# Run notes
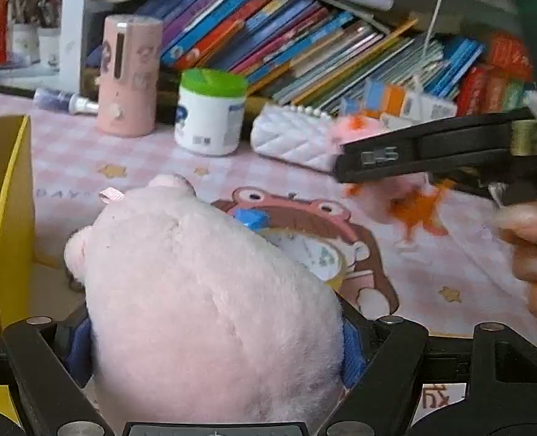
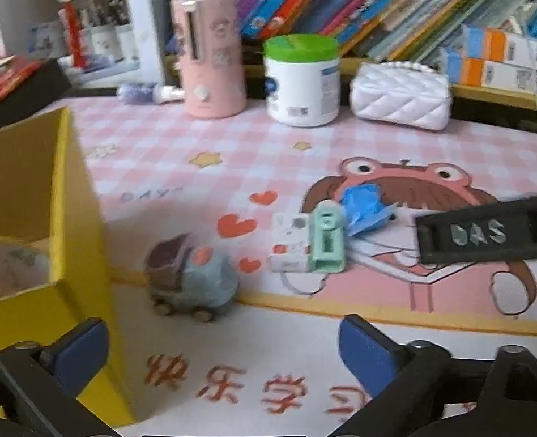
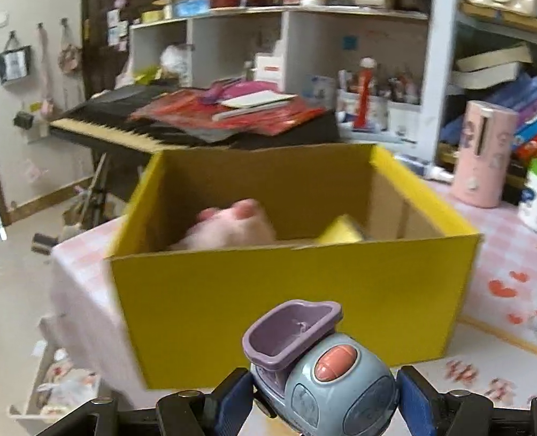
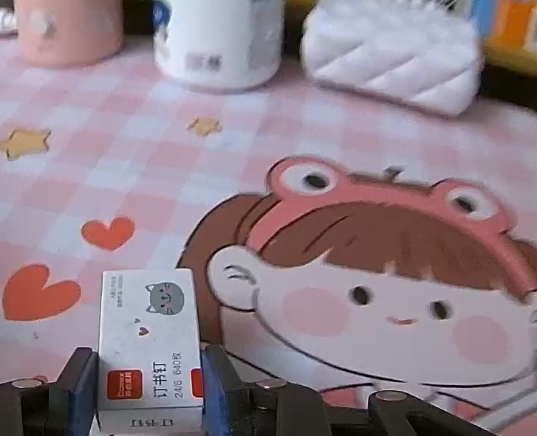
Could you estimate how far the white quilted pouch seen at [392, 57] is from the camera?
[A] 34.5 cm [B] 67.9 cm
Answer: [A]
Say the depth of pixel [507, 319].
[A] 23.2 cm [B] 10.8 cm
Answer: [A]
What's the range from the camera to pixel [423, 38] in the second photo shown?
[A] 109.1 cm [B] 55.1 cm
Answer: [B]
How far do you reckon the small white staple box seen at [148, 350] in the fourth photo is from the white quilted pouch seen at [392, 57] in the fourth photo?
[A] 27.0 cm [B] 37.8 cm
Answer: [A]
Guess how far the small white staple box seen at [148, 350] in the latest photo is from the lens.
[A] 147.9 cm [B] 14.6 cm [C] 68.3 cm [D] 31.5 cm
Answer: [B]
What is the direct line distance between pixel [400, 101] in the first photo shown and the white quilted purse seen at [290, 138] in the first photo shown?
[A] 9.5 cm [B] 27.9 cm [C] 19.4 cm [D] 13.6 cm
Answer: [C]
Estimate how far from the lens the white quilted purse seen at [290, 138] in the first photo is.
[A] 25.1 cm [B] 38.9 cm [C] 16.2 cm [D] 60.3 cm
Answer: [D]
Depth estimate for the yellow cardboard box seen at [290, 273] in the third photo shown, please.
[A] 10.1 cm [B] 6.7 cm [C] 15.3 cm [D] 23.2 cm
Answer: [D]
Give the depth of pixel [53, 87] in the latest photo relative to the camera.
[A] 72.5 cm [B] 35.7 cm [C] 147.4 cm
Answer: [B]
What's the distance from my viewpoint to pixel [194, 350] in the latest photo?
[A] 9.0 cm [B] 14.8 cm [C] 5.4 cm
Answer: [B]
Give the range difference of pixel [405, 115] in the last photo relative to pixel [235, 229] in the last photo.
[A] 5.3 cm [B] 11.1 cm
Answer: [B]
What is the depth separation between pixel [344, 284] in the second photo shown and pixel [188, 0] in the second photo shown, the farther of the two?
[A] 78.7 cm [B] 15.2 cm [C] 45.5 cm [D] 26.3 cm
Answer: [B]
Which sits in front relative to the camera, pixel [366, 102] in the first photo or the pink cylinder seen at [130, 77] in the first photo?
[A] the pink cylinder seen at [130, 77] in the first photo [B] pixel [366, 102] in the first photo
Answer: [A]
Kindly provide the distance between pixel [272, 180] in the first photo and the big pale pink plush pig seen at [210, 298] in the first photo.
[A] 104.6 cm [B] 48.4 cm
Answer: [B]
